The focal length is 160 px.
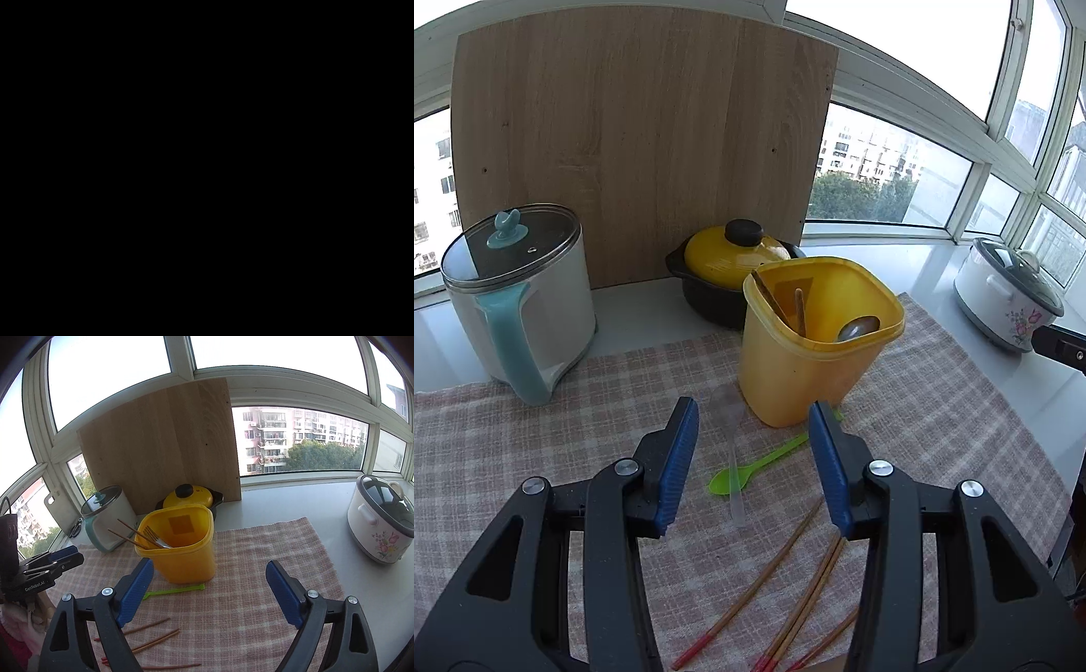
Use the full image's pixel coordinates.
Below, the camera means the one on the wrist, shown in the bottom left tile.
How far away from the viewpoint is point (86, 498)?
2.198 feet

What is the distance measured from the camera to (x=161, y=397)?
354 mm

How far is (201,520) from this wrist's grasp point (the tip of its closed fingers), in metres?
0.209

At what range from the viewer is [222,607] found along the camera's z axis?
11.21 inches

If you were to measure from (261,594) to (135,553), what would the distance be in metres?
0.361

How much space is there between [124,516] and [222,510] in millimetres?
323

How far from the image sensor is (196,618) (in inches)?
10.73

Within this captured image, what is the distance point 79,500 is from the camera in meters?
0.637

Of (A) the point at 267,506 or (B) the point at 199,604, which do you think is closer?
(B) the point at 199,604

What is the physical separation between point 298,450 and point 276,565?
63.1 cm

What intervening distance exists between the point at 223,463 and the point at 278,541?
11.16 inches

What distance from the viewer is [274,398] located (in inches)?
14.74

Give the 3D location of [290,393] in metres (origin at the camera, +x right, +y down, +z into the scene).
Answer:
(0.264, -0.396, 0.346)

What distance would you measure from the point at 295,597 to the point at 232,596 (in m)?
0.263

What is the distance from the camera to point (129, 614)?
67 millimetres

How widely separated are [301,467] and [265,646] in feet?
2.197

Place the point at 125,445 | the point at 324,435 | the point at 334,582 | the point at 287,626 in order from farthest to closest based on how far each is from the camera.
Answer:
the point at 324,435, the point at 125,445, the point at 334,582, the point at 287,626

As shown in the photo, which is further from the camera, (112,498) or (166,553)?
(112,498)

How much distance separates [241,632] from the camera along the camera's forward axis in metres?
0.235

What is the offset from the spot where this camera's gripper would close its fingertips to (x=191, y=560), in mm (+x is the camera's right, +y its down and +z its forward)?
(-30, 41, 135)

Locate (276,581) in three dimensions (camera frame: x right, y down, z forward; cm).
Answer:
(4.5, 4.3, 9.2)

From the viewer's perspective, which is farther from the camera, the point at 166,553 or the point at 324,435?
the point at 324,435

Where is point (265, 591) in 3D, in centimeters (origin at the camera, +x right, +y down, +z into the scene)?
(11.9, 15.9, 29.2)

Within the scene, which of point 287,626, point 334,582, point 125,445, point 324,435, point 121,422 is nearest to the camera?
point 287,626

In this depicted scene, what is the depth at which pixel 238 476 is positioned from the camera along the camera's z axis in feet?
1.649

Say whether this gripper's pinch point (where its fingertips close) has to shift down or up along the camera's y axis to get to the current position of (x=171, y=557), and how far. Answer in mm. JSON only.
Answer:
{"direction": "down", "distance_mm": 33}

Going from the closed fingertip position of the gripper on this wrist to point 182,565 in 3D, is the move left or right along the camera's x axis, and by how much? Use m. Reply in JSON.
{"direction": "left", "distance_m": 0.047}
